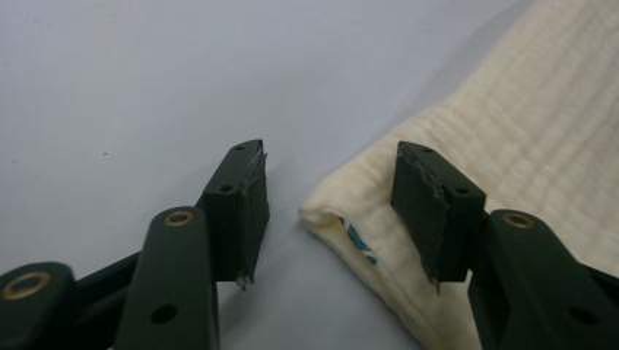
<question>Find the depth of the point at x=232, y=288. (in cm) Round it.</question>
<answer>10 centimetres.</answer>
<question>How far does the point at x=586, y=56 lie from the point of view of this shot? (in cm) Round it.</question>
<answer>14 centimetres.</answer>
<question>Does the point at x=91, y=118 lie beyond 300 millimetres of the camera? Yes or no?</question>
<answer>No.</answer>
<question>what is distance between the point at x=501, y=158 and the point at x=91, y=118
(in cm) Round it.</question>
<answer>15 centimetres.</answer>
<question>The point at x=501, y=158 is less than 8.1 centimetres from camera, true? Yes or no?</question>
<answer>No.</answer>
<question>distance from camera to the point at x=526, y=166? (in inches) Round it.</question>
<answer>4 inches.</answer>
